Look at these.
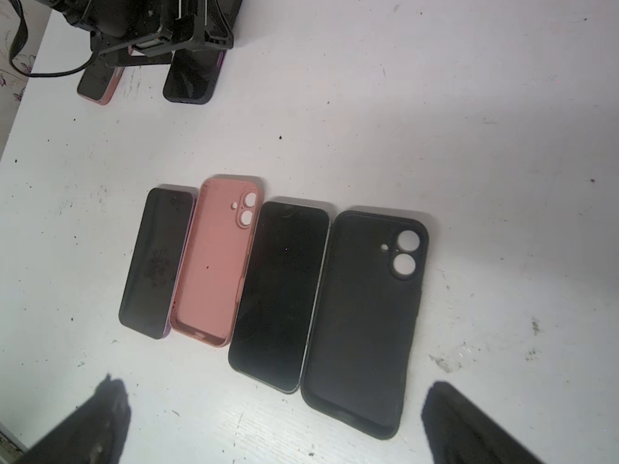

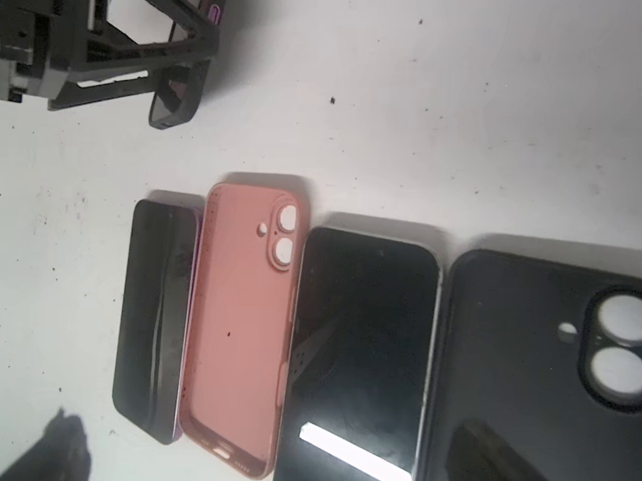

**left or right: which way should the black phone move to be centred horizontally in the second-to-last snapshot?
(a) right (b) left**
(a)

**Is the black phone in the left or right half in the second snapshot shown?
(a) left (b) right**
(a)

